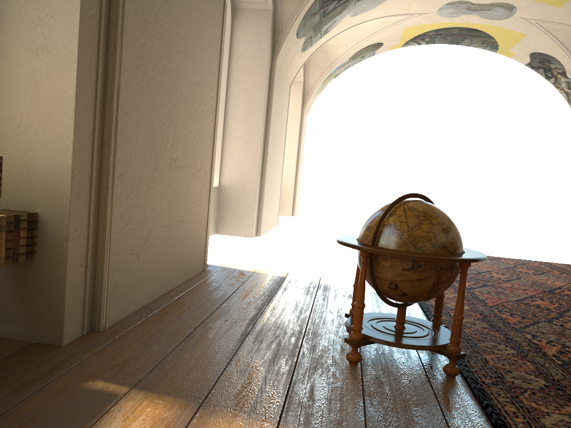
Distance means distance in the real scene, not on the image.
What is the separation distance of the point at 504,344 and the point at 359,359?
71.1 inches

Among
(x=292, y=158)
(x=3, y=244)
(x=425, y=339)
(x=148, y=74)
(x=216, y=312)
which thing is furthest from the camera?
(x=292, y=158)

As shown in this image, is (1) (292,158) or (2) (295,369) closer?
(2) (295,369)

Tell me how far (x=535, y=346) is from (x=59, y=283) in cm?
446

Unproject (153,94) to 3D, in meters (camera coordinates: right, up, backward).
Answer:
(-1.31, 1.28, -4.88)

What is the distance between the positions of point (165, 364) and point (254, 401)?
85cm

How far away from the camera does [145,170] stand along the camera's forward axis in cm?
488

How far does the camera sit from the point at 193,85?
6050mm

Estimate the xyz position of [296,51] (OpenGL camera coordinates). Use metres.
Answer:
(0.29, 4.61, -13.22)

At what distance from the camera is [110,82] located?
13.4 feet

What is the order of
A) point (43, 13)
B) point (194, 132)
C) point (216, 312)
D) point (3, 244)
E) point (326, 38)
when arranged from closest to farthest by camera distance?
point (3, 244), point (43, 13), point (216, 312), point (194, 132), point (326, 38)

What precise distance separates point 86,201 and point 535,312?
222 inches

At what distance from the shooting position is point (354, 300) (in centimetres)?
480

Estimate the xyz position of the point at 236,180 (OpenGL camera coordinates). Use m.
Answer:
(-1.15, 1.01, -11.60)

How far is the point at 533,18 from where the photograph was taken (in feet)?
51.9

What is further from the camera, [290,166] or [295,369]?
[290,166]

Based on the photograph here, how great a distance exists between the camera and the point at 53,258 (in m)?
3.83

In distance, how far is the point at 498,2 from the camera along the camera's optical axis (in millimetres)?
15285

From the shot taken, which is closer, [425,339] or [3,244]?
[3,244]

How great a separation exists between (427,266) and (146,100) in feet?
9.88

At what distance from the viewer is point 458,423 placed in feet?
10.4

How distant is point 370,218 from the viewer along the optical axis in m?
4.27

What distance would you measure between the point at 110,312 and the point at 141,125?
1.77 meters
